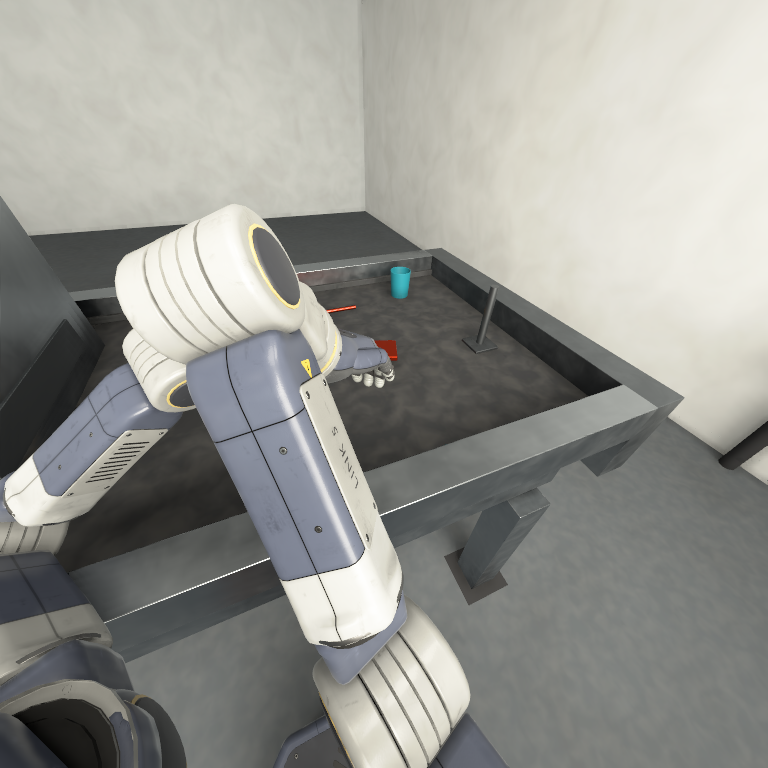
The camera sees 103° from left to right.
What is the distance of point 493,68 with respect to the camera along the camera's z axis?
237.1 centimetres

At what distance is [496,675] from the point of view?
38.02 inches

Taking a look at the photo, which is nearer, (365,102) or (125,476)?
(125,476)

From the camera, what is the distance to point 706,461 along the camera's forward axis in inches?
62.62

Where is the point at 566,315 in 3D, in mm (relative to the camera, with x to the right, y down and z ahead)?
(1366, -513, 2287)

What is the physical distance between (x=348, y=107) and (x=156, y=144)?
2721 mm

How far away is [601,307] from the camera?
2.033 m

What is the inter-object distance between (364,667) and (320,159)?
6043 mm

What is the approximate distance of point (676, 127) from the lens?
149.3 centimetres

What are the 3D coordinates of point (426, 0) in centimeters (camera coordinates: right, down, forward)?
(39.9, -360.3, 287.0)

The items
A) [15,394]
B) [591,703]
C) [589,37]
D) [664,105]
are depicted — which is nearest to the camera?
[15,394]

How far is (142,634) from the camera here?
1.167 ft

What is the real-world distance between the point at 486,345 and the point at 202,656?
4.316 feet

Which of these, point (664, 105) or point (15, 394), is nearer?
point (15, 394)

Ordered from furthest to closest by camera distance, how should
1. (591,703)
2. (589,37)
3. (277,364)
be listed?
(589,37)
(591,703)
(277,364)

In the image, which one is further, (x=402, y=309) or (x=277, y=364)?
(x=402, y=309)

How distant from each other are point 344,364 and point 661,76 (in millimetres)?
2392

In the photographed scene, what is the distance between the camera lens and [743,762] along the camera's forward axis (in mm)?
843

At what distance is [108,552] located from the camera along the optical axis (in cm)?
42.4

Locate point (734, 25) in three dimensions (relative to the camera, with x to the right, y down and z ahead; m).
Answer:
(1.446, -1.479, 1.260)

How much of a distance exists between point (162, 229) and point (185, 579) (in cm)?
569.9

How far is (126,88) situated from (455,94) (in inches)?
156.43

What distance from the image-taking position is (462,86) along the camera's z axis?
2.707 m
